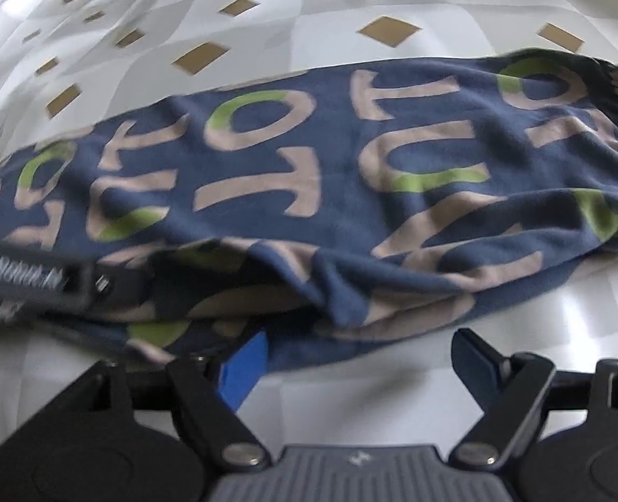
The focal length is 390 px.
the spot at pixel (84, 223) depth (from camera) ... 23.7 centimetres
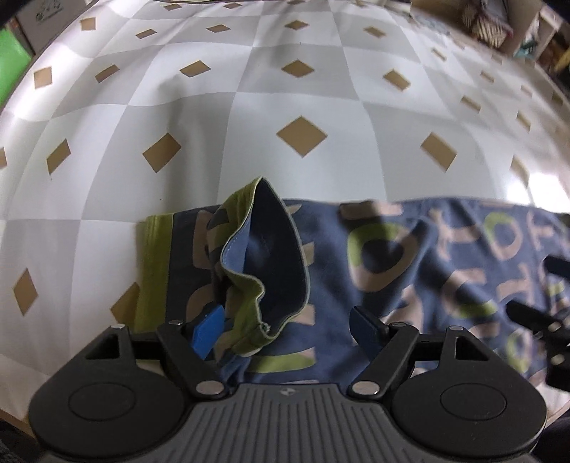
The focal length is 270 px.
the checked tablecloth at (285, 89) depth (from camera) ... 32.9 centimetres
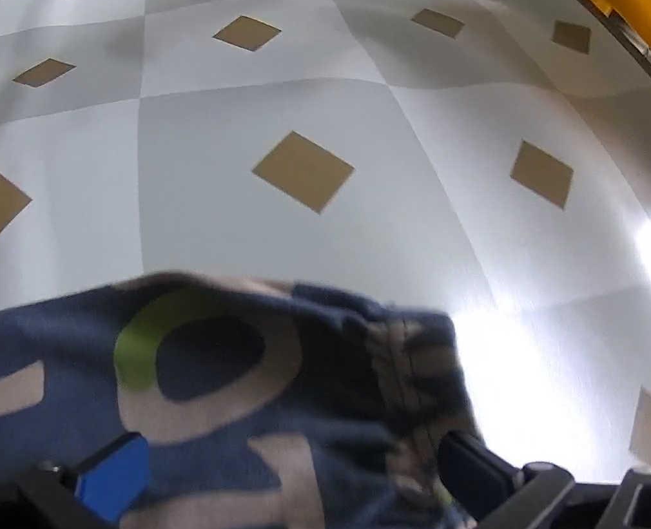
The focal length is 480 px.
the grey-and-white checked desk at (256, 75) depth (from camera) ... 32.7 centimetres
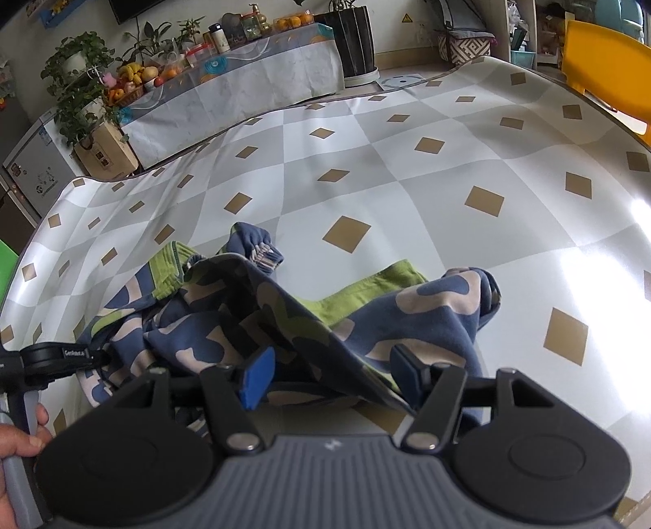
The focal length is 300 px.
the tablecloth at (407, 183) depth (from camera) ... 39.0 centimetres
